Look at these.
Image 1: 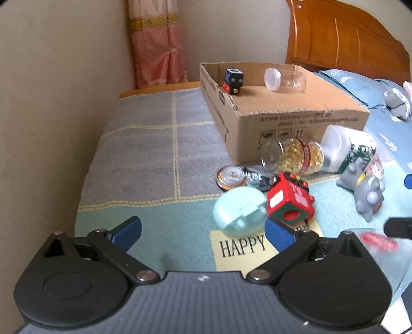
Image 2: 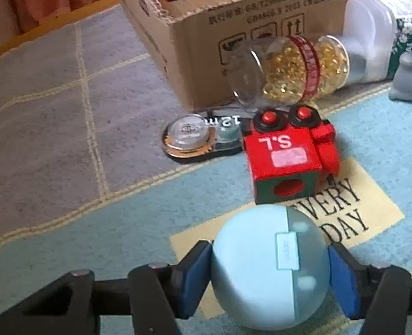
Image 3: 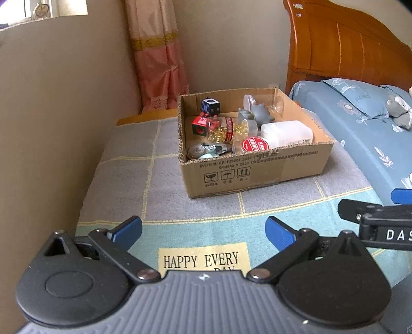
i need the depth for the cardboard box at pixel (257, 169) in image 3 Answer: 27.6 centimetres
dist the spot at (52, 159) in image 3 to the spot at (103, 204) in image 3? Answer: 14.8 centimetres
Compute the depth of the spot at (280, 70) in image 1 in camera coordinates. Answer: 40.3 centimetres
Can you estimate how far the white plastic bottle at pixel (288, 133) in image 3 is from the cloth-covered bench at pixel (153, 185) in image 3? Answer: 25.0 centimetres
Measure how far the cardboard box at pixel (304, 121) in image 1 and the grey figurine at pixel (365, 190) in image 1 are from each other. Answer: 11.8 centimetres
